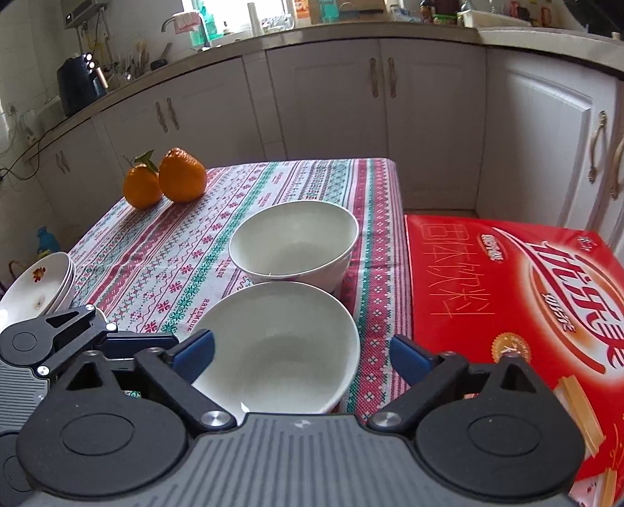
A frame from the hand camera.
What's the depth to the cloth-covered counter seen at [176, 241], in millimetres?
Roughly 370 millimetres from the viewpoint.

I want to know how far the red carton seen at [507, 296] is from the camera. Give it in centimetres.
It's about 22.9 centimetres away.

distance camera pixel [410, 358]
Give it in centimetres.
I'd estimate 10.8 centimetres.

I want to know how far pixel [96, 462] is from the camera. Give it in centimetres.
Around 3.3 centimetres.

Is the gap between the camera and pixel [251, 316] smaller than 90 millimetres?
No

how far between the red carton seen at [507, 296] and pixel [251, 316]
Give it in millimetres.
Roughly 235 millimetres.

